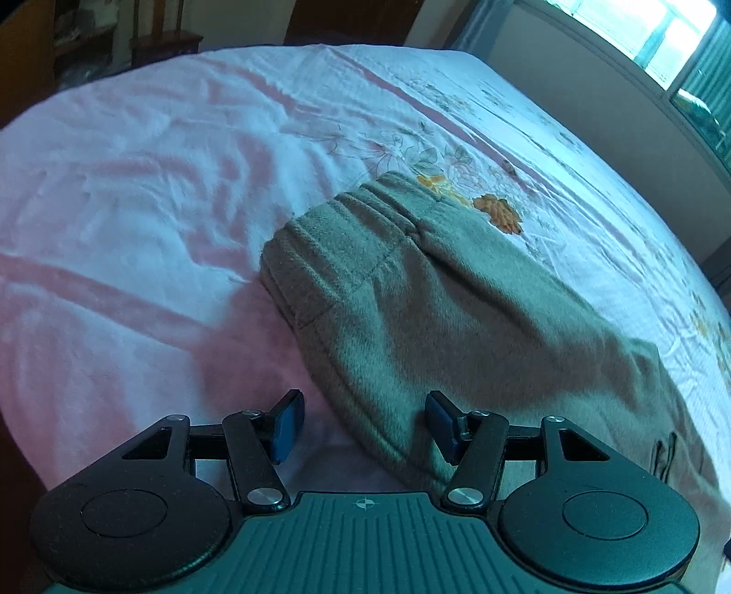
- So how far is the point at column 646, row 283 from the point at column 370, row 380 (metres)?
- 0.506 m.
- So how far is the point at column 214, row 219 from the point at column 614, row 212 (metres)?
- 0.684 m.
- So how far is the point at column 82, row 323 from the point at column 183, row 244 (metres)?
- 0.074 m.
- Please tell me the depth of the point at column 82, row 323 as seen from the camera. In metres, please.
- 0.123 m.
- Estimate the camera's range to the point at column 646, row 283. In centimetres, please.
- 39.0 cm.
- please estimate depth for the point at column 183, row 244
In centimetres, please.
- 17.2 cm.
